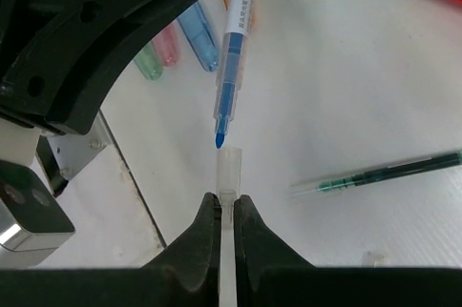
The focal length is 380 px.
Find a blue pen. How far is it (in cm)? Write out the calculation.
Location: (196, 27)
Endpoints: (191, 44), (213, 33)
Span in pixels = sqrt((213 - 191)^2 + (44 - 33)^2) = 25 px
Real span ≈ 2.3 cm
Distance = focal length * real span / span in pixels = 380 * 2.3 / 25 = 35.0 cm
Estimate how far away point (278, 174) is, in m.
0.322
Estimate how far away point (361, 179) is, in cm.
28.3
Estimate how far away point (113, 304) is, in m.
0.032
